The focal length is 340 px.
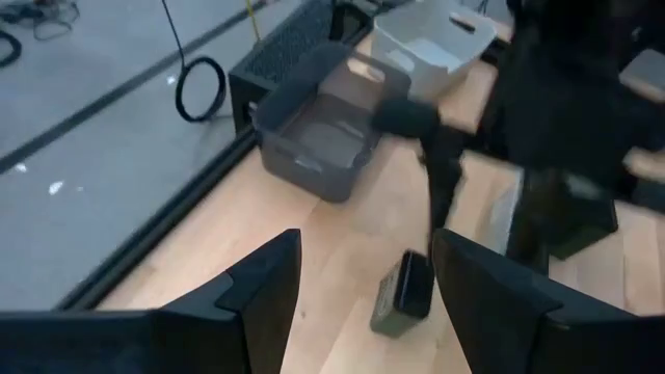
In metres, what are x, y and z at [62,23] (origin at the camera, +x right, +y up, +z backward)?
(-1.482, 0.910, -1.812)

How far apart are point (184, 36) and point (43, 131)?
34.85 inches

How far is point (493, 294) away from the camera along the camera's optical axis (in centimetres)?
7.2

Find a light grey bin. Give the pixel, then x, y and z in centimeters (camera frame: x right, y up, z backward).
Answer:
[436, 36], at (19.4, 29.3, -63.8)

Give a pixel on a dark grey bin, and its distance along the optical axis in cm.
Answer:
(317,135), 47.3 cm

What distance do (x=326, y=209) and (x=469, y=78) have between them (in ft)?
1.308

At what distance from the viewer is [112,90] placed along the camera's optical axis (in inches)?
62.70

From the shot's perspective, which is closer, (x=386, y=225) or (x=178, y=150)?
(x=386, y=225)

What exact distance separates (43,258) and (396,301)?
1.349m

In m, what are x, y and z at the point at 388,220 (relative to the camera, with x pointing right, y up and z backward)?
(0.065, -0.037, -0.413)

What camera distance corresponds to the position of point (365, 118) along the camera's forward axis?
50.6 cm

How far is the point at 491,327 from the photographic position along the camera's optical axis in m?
0.073

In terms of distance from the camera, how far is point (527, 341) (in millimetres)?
62

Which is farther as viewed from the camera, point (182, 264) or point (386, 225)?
point (386, 225)

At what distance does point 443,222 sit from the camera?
0.226 meters

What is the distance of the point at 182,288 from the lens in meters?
0.331

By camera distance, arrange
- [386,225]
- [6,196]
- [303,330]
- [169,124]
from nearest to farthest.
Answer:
[303,330]
[386,225]
[6,196]
[169,124]

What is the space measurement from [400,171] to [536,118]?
28.5 centimetres

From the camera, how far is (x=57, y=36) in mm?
1748
